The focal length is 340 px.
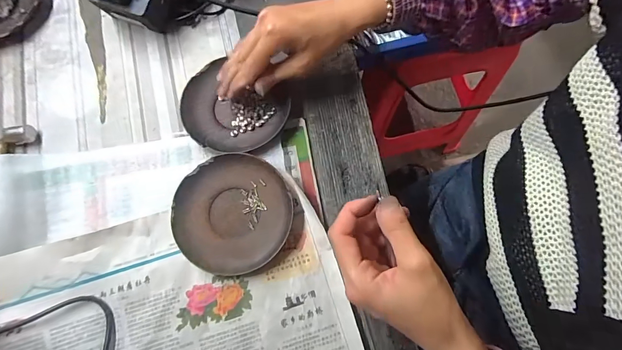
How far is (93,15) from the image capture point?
42.0cm

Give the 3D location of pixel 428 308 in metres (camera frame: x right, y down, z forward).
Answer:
(0.078, 0.088, 0.226)

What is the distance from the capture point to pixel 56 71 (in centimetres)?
39.8

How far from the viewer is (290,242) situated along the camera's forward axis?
341 mm

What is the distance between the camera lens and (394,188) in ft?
1.830

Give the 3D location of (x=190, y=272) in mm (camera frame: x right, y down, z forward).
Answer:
(-119, 96, 336)

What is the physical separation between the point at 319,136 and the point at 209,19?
0.202 m

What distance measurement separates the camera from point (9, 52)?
0.399 meters

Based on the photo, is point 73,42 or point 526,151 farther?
point 73,42

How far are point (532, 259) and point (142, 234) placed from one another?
39.1 centimetres

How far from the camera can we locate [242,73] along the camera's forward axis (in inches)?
13.11

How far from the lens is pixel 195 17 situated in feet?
1.351

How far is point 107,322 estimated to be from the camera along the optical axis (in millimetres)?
321

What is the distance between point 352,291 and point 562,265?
21.8 centimetres

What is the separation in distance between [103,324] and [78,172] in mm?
159

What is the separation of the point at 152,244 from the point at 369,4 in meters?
0.316

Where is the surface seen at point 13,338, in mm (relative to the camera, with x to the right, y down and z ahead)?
(-266, 146, 304)

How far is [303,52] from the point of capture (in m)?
0.320

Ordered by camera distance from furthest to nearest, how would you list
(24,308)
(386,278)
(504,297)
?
(504,297) → (24,308) → (386,278)

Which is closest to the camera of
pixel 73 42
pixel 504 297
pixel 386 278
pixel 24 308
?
pixel 386 278

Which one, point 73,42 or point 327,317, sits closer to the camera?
point 327,317

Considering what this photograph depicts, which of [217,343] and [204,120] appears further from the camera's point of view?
[204,120]

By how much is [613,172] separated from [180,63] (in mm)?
438
